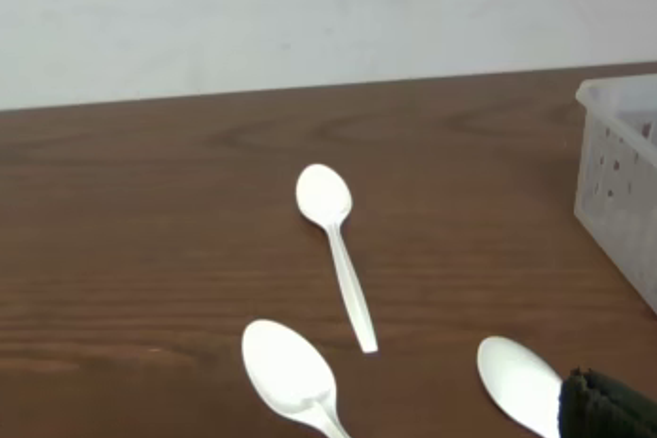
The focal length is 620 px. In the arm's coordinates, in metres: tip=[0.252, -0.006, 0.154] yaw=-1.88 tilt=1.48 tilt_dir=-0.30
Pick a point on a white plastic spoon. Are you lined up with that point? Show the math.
White plastic spoon: at (522, 384)
Where the gripper would land if it went straight down: below the picture
Gap right in the picture ≈ 0.114 m
Gap up in the picture ≈ 0.134 m
Picture right, in the arm's axes = (cos(yaw), sin(yaw)) = (cos(-1.88), sin(-1.88)) = (-0.304, -0.953)
Picture up, in the arm's axes = (-sin(yaw), cos(yaw)) = (0.953, -0.304)
Move = gap right × picture right + gap up × picture up = 0.114 × (-0.304, -0.953) + 0.134 × (0.953, -0.304) = (0.093, -0.149) m
Target = tip + move = (0.252, -0.006) + (0.093, -0.149) = (0.345, -0.155) m
Length of the move = √(0.093² + (-0.149)²) = 0.176 m
Lined up (within 0.02 m)? 0.176 ≥ 0.02, so no
